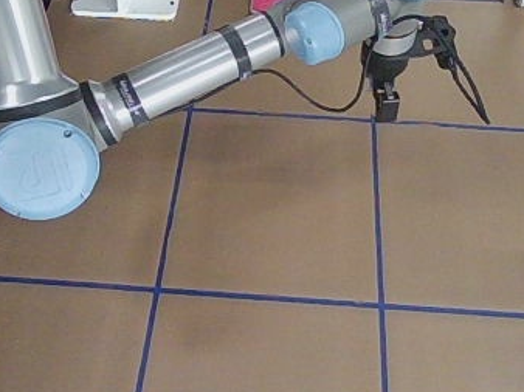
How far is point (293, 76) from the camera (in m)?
1.31
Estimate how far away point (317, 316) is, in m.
1.00
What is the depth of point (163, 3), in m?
1.43
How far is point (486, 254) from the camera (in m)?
1.06
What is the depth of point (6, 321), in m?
0.99
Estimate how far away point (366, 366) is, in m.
0.95
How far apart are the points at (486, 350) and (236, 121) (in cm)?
64.3
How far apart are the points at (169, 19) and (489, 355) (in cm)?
99.8
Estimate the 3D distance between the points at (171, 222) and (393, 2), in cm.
61.2
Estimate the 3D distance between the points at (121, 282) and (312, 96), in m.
0.56
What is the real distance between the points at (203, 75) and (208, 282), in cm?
42.3
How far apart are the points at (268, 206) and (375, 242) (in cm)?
21.4
